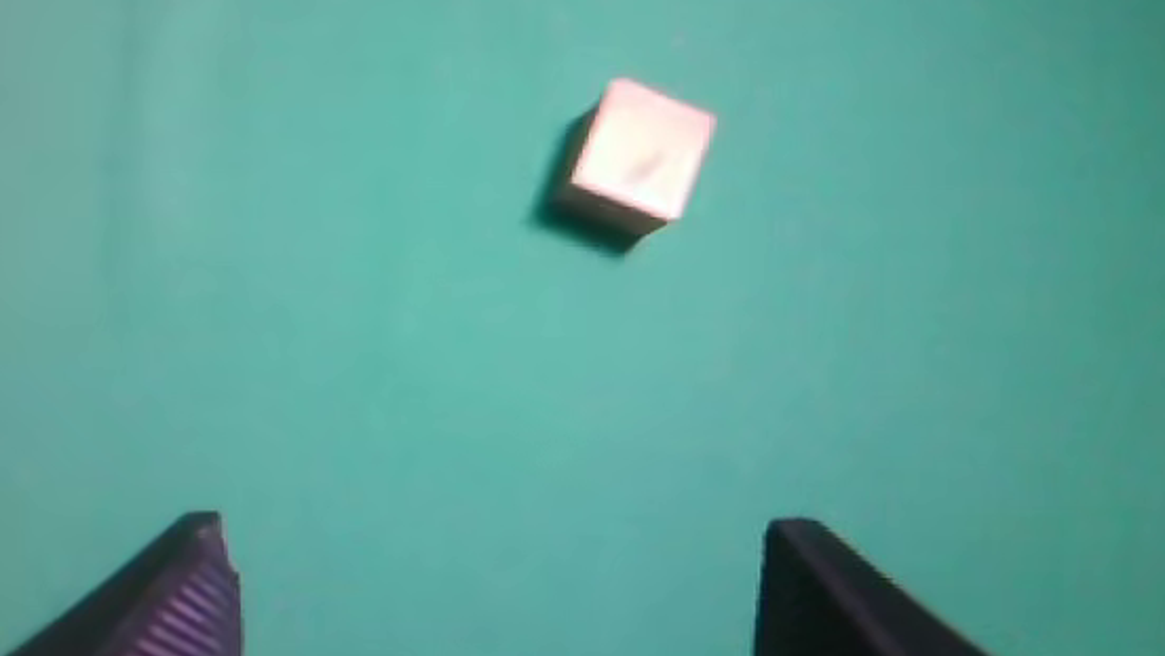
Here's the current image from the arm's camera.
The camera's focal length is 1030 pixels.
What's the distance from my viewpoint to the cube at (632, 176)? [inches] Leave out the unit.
11.1
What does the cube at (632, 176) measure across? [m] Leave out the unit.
0.032
